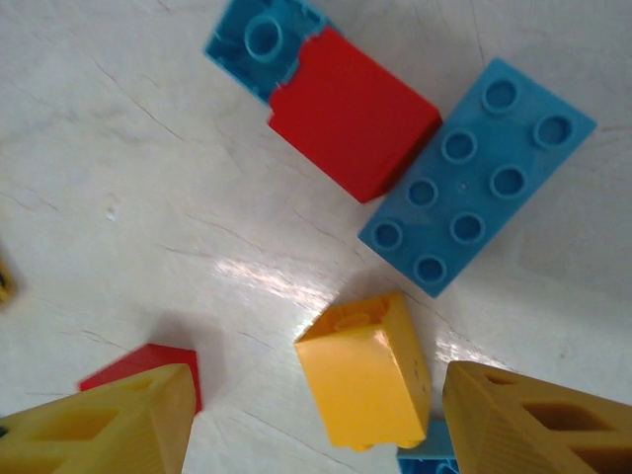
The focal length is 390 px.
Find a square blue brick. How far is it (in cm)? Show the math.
Pixel: (510, 132)
Edge pixels: (402, 272), (546, 90)
Apparent span = sqrt((546 - 402)^2 + (272 - 90)^2) = 232 px
True span ≈ 6.2 cm
Distance from the camera = focal length * true span / apparent span = 390 * 6.2 / 232 = 10.4 cm
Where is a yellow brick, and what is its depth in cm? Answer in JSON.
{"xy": [362, 362], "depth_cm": 11.8}
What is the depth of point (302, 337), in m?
0.129
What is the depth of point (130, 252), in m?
0.185
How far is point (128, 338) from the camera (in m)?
0.196
